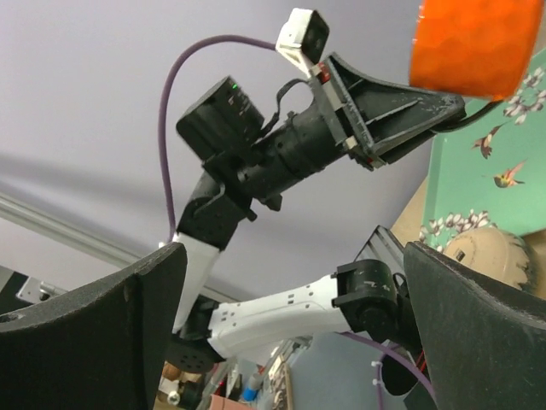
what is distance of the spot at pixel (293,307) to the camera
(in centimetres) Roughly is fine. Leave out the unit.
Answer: 48
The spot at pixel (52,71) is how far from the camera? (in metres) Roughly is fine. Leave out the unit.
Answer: 0.65
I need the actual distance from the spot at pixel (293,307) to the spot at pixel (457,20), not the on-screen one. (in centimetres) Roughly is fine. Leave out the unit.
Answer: 36
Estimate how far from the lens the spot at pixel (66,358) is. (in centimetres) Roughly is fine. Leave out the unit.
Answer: 7
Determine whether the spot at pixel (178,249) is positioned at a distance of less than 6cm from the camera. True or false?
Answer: False.
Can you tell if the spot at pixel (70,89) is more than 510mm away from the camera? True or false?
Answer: True.
